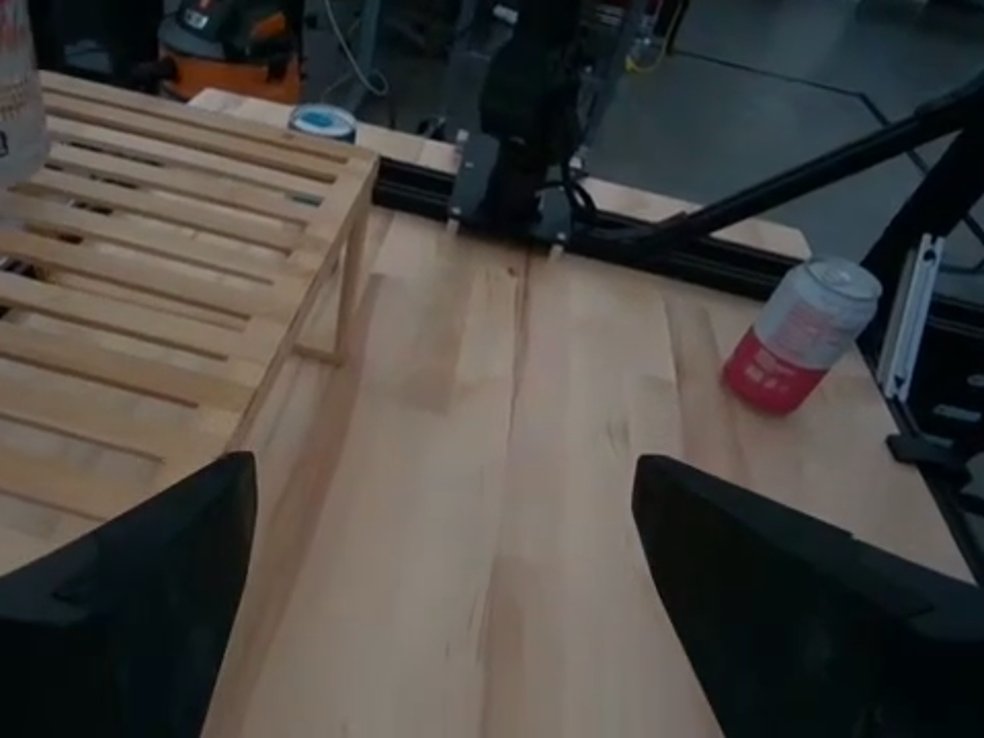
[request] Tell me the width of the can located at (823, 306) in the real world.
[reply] The can located at (823, 306) is approximately 6.3 centimetres in width.
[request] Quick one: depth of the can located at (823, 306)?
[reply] The depth of the can located at (823, 306) is 47.3 centimetres.
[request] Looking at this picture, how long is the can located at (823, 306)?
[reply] Tip to tip, the can located at (823, 306) measures about 12.8 centimetres.
